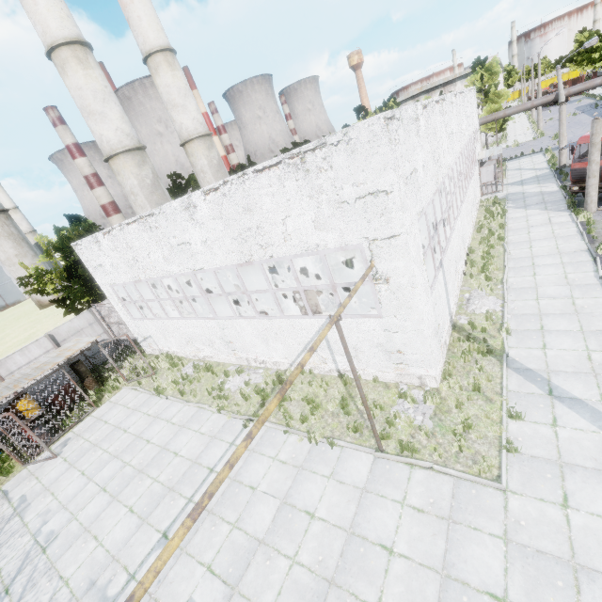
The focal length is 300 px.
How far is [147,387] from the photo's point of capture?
642 inches

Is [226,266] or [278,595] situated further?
[226,266]

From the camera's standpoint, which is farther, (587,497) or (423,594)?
(587,497)

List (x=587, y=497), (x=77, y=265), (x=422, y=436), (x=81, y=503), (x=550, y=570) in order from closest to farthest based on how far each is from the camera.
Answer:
(x=550, y=570) → (x=587, y=497) → (x=422, y=436) → (x=81, y=503) → (x=77, y=265)

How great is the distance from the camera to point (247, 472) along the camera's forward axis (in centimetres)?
935

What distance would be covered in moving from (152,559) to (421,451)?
771 cm

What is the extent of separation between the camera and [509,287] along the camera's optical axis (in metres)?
13.0

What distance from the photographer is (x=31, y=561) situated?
9.25 m

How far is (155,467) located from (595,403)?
13.6 meters

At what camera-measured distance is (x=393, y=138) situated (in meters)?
7.00

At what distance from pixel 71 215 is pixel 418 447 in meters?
26.4

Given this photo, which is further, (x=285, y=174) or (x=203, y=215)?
(x=203, y=215)

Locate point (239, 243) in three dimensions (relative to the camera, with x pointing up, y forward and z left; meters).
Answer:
(2.03, 10.57, 2.16)

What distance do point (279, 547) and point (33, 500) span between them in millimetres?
10859

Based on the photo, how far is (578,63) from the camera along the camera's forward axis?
219 ft

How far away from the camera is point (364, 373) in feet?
36.1

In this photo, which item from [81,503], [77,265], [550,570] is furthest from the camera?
[77,265]

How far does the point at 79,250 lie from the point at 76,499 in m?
12.6

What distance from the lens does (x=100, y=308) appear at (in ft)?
70.4

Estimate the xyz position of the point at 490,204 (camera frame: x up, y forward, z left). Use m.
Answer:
(7.24, 22.61, -14.24)

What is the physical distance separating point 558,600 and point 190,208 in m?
13.1

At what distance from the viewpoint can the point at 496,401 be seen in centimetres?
858

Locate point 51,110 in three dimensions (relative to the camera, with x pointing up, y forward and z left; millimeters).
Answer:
(45800, 72375, 60049)
